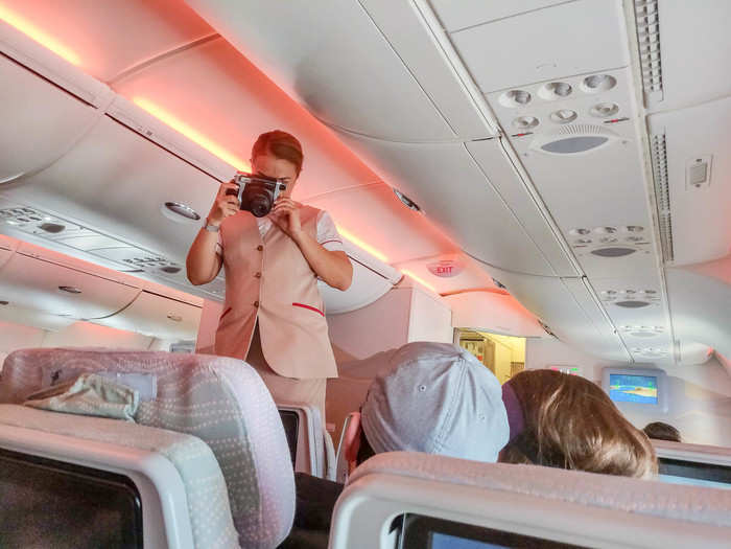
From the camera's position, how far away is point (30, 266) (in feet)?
17.9

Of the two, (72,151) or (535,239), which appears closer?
(72,151)

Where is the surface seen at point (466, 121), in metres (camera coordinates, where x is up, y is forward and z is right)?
(0.67, 2.50, 0.44)

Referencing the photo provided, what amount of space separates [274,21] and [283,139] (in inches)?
16.2

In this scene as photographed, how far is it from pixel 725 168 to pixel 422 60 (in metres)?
1.75

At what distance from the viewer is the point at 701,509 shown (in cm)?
50

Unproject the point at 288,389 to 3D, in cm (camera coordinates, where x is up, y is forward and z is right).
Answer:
(-40, 198, -27)

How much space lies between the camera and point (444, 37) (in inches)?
75.4

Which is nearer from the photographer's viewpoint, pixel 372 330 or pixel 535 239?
pixel 535 239

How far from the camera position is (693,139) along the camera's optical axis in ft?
8.26

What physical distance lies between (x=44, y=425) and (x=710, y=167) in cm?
301

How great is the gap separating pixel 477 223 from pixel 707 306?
9.09 feet

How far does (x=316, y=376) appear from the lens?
2.02 m

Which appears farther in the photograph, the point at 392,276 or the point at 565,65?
the point at 392,276

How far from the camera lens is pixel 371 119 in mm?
2521

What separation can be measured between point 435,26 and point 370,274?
409 cm

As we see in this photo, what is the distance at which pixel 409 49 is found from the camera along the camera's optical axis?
1.99 m

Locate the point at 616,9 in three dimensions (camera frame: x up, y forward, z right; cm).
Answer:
(79, 171, 75)

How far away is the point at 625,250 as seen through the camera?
4.15m

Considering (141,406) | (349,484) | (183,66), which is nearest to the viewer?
(349,484)

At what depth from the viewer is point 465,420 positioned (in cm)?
100

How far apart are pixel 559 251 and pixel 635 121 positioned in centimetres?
196

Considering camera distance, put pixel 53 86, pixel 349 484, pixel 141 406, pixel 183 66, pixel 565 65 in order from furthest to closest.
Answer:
1. pixel 183 66
2. pixel 53 86
3. pixel 565 65
4. pixel 141 406
5. pixel 349 484
